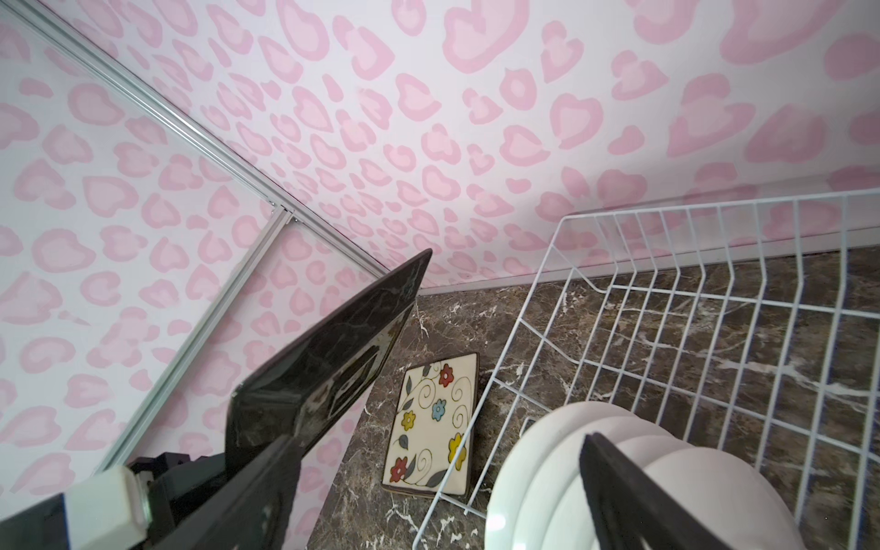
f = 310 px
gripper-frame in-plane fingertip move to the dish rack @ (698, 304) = Right by 32 centimeters / down by 11 centimeters
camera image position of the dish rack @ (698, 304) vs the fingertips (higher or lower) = Higher
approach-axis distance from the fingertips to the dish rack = 26 centimeters
